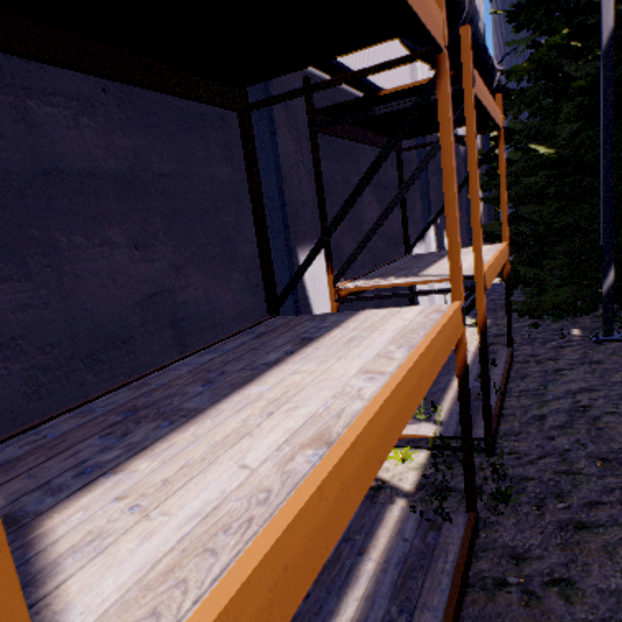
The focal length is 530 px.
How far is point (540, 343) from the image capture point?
38.1 ft

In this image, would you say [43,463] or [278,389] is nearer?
[43,463]

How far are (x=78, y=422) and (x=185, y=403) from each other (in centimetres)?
58

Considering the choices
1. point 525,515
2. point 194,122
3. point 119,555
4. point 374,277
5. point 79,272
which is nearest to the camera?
point 119,555

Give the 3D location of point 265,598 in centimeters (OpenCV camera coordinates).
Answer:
(-12, 75, 129)

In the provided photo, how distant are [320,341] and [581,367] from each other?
7.40 meters

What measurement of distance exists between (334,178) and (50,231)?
5152mm

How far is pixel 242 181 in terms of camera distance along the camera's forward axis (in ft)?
17.2

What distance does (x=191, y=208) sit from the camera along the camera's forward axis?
4.42 meters

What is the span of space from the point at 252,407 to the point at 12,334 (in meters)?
1.40

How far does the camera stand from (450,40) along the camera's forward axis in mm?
8969

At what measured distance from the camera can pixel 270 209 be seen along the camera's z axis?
565 cm

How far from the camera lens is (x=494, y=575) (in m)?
4.44

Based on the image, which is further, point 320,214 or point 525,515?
point 320,214

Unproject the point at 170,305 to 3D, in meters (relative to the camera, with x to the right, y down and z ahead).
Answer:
(-1.11, -0.04, 4.04)

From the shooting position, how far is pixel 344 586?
412cm

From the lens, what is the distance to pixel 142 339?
3.71m

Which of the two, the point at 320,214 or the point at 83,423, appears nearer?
the point at 83,423

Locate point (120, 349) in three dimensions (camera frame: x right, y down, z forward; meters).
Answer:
(-1.32, 0.27, 3.50)

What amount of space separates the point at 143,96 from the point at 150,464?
9.87ft

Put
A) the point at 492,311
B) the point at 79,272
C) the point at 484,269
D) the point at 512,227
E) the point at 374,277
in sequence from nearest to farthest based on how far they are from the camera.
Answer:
the point at 79,272 → the point at 484,269 → the point at 374,277 → the point at 512,227 → the point at 492,311

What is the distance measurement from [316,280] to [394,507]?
266 centimetres

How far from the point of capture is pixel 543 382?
9.13 metres
